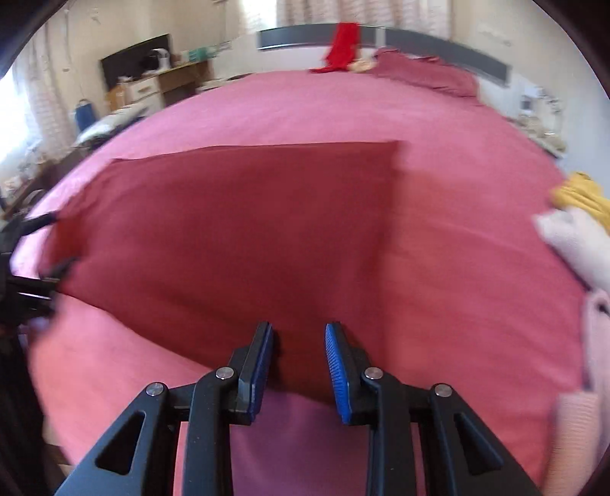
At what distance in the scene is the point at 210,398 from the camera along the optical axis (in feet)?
0.20

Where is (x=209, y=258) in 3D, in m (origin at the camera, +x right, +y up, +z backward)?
(-0.057, 0.005, -0.138)

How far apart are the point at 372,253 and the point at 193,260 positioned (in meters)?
0.11

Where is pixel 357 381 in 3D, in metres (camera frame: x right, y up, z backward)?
(0.019, -0.040, -0.072)

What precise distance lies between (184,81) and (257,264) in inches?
99.20

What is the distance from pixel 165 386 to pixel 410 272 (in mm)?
132

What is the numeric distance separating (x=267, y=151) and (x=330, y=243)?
0.12 meters

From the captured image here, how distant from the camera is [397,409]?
0.06 m

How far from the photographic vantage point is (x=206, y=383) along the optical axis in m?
0.07

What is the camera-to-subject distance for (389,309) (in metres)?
0.11

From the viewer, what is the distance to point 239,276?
0.13 metres

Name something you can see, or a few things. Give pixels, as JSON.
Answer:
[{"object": "grey headboard", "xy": [439, 46]}, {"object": "pink knit garment", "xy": [583, 401]}, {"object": "bright red cloth", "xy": [343, 46]}, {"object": "monitor", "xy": [137, 57]}]

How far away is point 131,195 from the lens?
0.19 meters

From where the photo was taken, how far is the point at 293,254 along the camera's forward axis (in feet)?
0.45

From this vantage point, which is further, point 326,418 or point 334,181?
point 334,181

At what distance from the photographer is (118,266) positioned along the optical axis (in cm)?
13.8

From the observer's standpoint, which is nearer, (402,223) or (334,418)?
(334,418)
